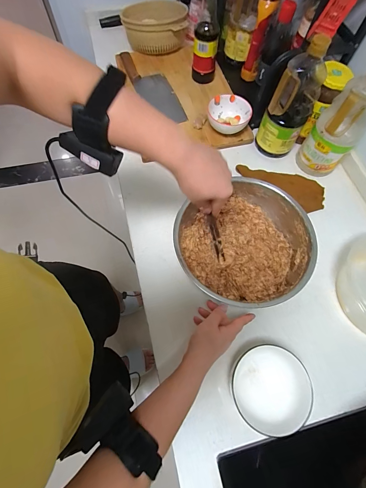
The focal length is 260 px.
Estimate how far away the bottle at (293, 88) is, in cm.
58.9
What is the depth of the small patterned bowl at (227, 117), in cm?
68.6
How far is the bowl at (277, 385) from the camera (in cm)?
44.6
